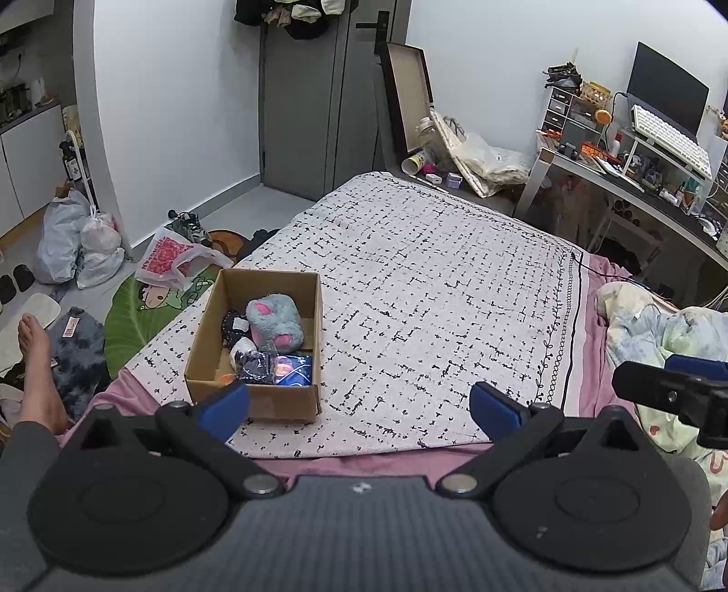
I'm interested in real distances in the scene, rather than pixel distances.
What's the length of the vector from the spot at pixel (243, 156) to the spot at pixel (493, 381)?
It's about 66.9 in.
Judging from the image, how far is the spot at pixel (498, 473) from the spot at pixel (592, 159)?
It comes to 42.7 in.
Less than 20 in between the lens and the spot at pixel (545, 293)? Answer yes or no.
No.
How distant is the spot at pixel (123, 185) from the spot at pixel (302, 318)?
Straight line: 44.4 in.
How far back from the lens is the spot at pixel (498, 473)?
It's about 2.4 in away.
